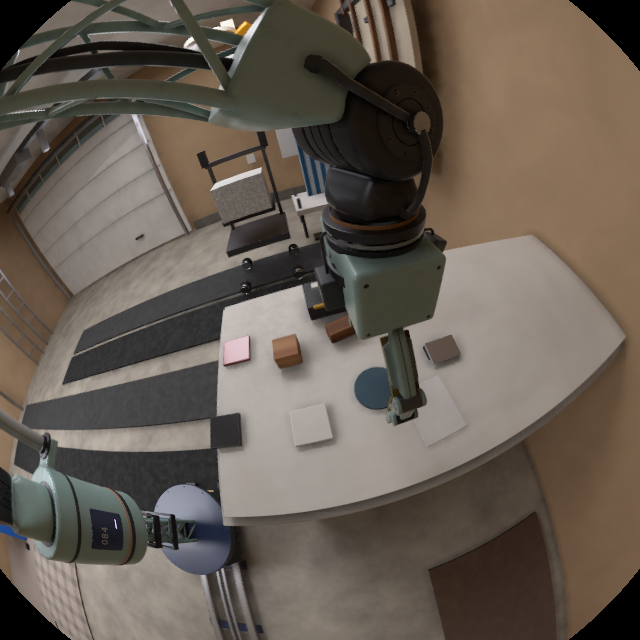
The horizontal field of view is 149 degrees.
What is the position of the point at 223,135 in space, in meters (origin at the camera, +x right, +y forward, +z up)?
(-1.402, 2.646, 2.681)

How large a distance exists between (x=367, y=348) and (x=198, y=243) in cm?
343.5

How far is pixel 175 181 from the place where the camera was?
9.653 ft

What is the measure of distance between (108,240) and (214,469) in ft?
14.30

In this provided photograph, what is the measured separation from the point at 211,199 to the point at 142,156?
55.07 inches

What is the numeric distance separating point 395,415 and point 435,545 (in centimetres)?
116.4

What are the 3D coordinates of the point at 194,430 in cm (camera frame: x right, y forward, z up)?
(-82.7, 135.1, -72.9)

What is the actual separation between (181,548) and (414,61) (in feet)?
8.43

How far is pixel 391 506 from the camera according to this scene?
917mm

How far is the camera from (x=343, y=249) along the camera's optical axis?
0.18 m

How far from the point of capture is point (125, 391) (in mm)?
1606

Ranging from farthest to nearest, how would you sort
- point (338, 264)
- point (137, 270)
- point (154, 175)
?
point (137, 270)
point (154, 175)
point (338, 264)

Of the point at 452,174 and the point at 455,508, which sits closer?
the point at 455,508

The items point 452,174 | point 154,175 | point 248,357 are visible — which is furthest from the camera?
point 154,175

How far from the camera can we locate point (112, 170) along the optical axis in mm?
2273

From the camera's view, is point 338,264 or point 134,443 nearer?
point 338,264

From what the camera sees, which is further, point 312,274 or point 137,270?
point 137,270

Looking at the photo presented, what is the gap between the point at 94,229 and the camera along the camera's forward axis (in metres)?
2.80

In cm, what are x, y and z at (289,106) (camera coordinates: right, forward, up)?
(-1.4, 8.1, 9.7)

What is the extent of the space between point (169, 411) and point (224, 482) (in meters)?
1.43

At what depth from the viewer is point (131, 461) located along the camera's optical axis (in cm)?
118.6

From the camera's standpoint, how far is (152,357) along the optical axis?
1.81m

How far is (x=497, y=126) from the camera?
0.60m
